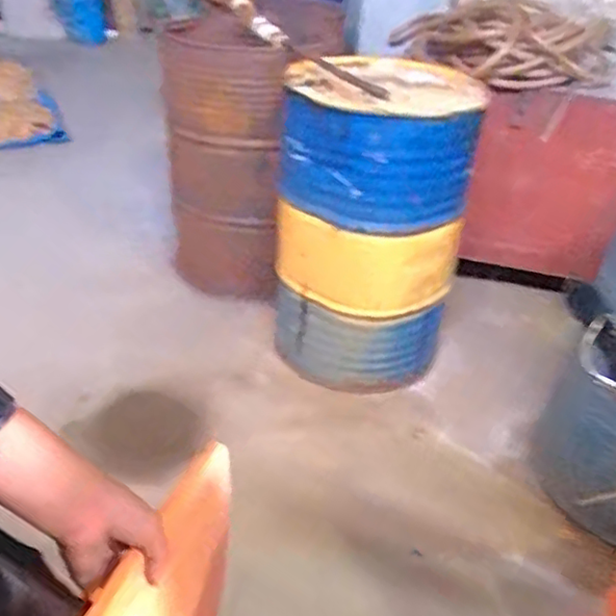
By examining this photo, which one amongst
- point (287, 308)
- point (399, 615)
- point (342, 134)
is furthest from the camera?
point (287, 308)

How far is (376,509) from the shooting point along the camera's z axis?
166.7 centimetres

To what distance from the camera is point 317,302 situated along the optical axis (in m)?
1.914

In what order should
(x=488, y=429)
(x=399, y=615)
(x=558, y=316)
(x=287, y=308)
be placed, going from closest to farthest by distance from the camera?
(x=399, y=615) < (x=488, y=429) < (x=287, y=308) < (x=558, y=316)

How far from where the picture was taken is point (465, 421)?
188.9 cm

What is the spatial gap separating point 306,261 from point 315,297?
0.359 ft

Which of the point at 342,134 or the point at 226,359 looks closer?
the point at 342,134

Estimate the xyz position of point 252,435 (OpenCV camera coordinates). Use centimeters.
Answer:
(-16.7, 38.3, 189.1)

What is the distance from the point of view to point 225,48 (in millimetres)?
2128

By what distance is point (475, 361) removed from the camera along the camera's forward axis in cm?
202.2

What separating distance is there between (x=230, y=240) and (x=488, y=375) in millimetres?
989

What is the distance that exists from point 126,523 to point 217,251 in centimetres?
184.7

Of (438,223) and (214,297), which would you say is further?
(214,297)

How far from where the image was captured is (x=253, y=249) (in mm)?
2188

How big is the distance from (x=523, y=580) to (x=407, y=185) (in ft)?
3.362

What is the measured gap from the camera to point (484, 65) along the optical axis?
2087 mm

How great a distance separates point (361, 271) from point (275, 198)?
0.389 meters

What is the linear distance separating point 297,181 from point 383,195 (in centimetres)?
26.0

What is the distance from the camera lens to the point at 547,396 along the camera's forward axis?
75.10 inches

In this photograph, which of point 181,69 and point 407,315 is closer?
point 407,315

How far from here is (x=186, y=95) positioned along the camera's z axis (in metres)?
2.139

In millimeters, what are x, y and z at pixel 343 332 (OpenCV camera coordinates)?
(108, 75, 1908)

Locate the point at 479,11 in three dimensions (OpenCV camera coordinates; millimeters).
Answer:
(558, -959, 2134)
